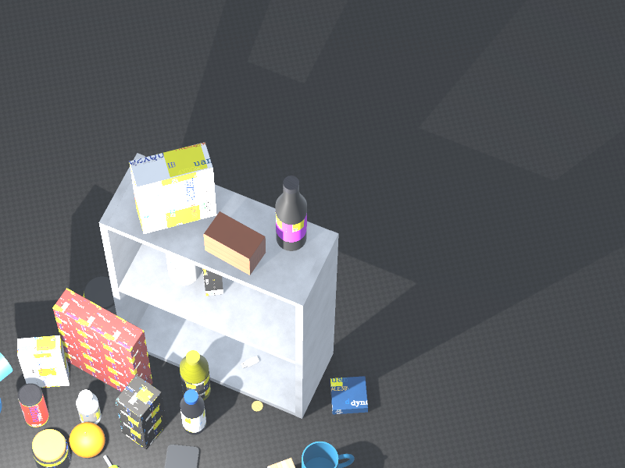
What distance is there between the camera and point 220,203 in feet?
13.16

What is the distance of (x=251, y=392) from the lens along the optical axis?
4468mm

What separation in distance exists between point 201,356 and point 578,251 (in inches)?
36.24

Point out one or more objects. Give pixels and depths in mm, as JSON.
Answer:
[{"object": "bottle", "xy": [291, 216], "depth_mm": 3838}, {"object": "jar", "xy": [51, 450], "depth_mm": 4321}]

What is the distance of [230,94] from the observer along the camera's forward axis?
15.815 ft

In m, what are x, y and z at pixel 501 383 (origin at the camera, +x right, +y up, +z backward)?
(0.419, -0.331, -4.501)

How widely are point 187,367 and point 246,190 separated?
1.785 feet

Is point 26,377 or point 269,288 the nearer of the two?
point 269,288

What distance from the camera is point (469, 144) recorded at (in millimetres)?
4766

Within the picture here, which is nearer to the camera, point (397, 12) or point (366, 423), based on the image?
point (366, 423)

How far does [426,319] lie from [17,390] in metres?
0.92

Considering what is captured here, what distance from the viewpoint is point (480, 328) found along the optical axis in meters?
4.56

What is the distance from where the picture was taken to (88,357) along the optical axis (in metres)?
4.41

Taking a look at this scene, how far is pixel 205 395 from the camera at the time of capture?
14.639 ft

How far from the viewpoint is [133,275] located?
4266 mm

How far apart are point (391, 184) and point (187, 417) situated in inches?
30.40

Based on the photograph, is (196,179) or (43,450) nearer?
(196,179)

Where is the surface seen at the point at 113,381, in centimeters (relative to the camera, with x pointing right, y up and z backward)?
(-43.5, -32.2, -444.8)
